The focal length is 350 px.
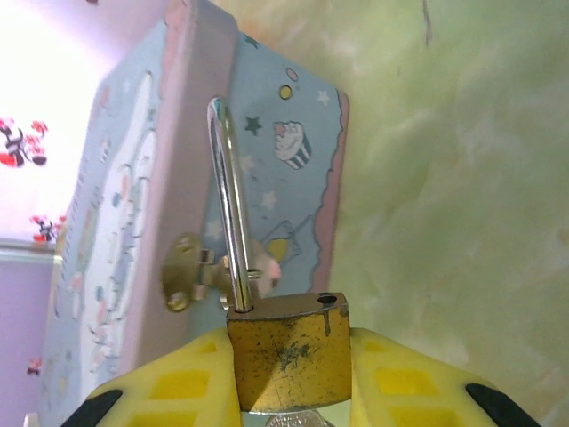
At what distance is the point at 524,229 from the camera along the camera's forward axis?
0.093 m

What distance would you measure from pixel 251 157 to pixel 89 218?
9.2 centimetres

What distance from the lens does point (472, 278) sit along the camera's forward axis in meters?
0.101

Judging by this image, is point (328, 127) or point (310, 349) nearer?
point (310, 349)

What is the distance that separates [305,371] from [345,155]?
0.307 ft

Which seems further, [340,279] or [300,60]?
[300,60]

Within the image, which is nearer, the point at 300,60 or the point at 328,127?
the point at 328,127

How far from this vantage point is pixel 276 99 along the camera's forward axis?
0.127 metres

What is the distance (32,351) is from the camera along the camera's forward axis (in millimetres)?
654

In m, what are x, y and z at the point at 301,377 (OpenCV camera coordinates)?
(0.003, 0.037, 0.078)

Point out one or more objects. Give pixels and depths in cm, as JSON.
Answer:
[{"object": "tin", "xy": [116, 221], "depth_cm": 12.7}, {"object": "padlock", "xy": [290, 351], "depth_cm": 7.8}]

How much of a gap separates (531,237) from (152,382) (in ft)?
0.322

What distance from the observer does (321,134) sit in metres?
0.140

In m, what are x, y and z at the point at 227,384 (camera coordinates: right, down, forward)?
(-0.012, 0.033, 0.066)

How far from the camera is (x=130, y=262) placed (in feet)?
0.358

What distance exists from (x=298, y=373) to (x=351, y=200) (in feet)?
0.256

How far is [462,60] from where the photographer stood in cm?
11.4

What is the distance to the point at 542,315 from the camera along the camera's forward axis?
8.7 cm
